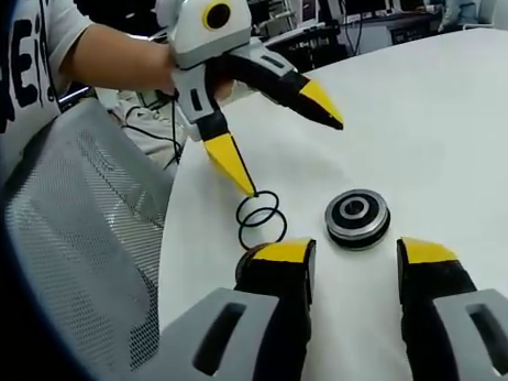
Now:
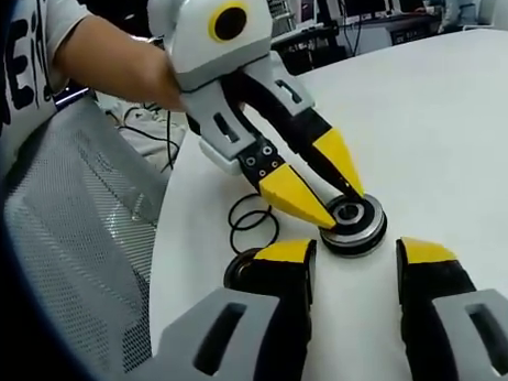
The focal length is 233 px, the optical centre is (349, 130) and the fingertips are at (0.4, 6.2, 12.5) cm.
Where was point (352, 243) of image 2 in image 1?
[358, 236]
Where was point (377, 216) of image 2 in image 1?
[381, 211]
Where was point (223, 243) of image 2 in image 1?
[232, 240]
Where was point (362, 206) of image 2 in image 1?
[367, 202]
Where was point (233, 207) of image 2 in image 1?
[241, 204]
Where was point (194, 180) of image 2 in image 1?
[200, 177]
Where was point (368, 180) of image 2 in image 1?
[373, 177]
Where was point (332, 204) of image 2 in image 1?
[339, 199]
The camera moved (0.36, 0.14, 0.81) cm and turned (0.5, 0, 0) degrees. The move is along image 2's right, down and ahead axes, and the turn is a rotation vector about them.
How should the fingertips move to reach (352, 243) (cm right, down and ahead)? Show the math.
Match in image 1: (358, 236)
Lens distortion: small
Corrected for the turn = (358, 236) rotated by (-0.5, 0, 0) degrees = (358, 238)
Parallax in x = 358 - 352 = 6 px, too small to triangulate
Depth by eye ~ 12.1 cm
Right of the camera ~ 0.2 cm
Down from the camera ~ 6.4 cm
Offset = (right, down, depth) - fingertips = (0.2, 6.4, 12.1) - (0.4, 6.2, 12.5) = (-0.2, 0.2, -0.4) cm
Between the fingers? yes
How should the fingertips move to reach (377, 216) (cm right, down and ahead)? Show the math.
Match in image 1: (381, 211)
Lens distortion: small
Corrected for the turn = (381, 211) rotated by (-0.5, 0, 0) degrees = (381, 213)
Parallax in x = 381 - 377 = 4 px, too small to triangulate
Depth by eye ~ 13.1 cm
Right of the camera ~ 1.7 cm
Down from the camera ~ 5.1 cm
Offset = (right, down, depth) - fingertips = (1.7, 5.1, 13.1) - (0.4, 6.2, 12.5) = (1.3, -1.1, 0.6) cm
Between the fingers? maybe
